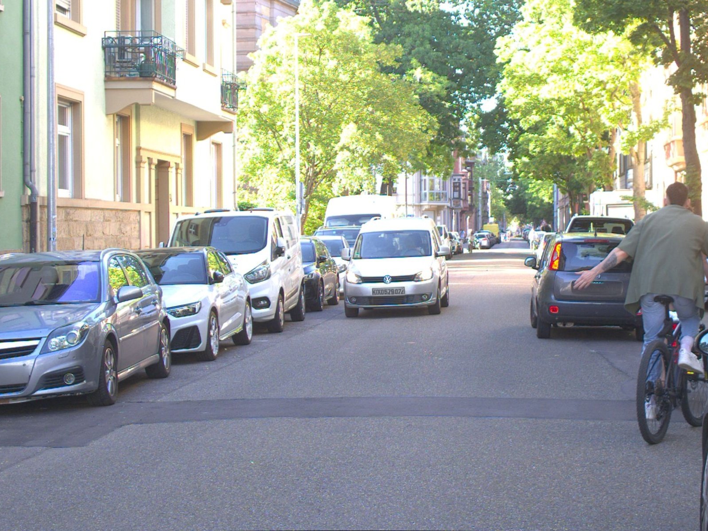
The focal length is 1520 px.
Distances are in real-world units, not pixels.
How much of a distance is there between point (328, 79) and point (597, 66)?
13.5 m

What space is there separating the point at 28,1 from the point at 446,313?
30.3ft

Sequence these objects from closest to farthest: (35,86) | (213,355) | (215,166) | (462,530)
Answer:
(462,530) → (213,355) → (35,86) → (215,166)

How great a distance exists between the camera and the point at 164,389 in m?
15.2

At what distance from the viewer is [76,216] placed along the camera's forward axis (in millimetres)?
27635

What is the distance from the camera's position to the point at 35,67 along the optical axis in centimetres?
2539

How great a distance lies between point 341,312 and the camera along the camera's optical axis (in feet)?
95.4

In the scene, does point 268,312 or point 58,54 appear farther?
point 58,54

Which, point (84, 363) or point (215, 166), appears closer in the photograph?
point (84, 363)

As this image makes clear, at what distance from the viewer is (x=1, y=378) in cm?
1297

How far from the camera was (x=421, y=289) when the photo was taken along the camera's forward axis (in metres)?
27.4

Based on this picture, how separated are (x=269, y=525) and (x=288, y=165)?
191 feet

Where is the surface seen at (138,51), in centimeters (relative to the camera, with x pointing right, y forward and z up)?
(-434, 3056, 429)

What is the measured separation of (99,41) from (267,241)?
24.1 ft

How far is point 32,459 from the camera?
34.5 feet

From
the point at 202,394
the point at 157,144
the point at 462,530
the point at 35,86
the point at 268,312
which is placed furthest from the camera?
the point at 157,144

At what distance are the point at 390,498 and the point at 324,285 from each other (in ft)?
68.7

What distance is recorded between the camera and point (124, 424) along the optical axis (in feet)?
40.7

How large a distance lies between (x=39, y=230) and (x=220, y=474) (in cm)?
1664

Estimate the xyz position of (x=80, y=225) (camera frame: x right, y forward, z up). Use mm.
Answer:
(-5019, 27774, 720)

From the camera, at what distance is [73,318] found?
44.3ft

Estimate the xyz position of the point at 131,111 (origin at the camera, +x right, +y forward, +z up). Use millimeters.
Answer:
(-4541, 30949, 3132)

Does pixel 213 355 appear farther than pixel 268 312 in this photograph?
No
